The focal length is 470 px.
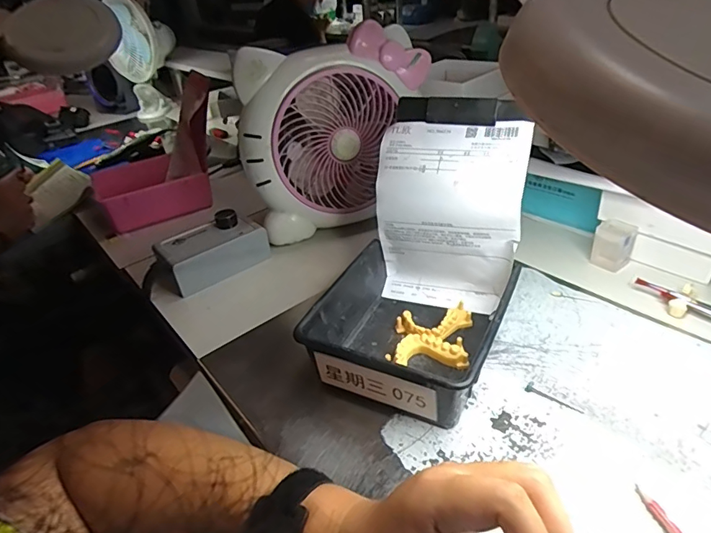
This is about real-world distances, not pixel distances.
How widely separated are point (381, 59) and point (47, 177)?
2.189ft

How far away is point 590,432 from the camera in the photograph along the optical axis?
0.37 metres

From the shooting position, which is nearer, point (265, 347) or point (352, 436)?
point (352, 436)

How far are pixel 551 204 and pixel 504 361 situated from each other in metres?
0.30

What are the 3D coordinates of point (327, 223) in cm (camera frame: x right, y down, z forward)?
(-4.1, -6.2, 67.6)

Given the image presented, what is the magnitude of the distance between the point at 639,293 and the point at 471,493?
400mm

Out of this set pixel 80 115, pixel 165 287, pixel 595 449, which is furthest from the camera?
pixel 80 115

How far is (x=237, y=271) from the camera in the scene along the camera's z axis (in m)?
0.62

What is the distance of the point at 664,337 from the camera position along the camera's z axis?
45.5cm

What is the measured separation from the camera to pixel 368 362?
15.02 inches

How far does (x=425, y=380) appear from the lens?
357 millimetres

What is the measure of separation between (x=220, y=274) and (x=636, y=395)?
0.47 meters

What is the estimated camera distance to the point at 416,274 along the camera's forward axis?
53.7 centimetres

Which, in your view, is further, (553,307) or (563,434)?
(553,307)

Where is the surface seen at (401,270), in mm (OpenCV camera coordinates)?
(54, 5, 544)

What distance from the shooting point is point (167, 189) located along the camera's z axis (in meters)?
0.74

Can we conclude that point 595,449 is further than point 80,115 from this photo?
No

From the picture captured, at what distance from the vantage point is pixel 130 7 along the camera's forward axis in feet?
4.04

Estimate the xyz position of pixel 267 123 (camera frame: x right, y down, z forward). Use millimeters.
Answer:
(-111, -182, 594)

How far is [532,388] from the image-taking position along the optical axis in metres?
0.41

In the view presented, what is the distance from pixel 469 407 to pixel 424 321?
121 mm

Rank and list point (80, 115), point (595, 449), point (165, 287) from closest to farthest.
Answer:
point (595, 449) → point (165, 287) → point (80, 115)

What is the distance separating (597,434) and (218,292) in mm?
449
